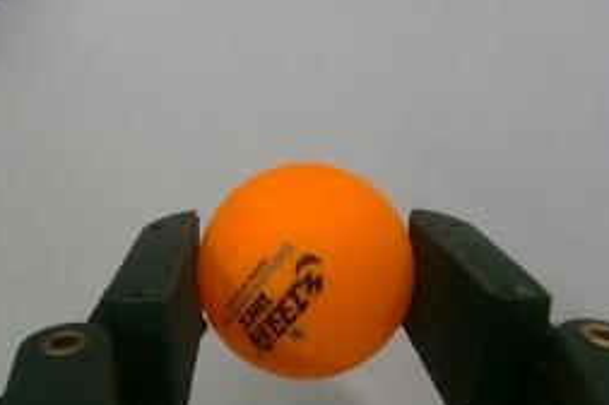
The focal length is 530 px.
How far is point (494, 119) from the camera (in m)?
0.198
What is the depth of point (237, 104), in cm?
23.2
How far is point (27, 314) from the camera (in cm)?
19.2
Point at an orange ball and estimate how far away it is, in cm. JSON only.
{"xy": [304, 266], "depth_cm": 8.7}
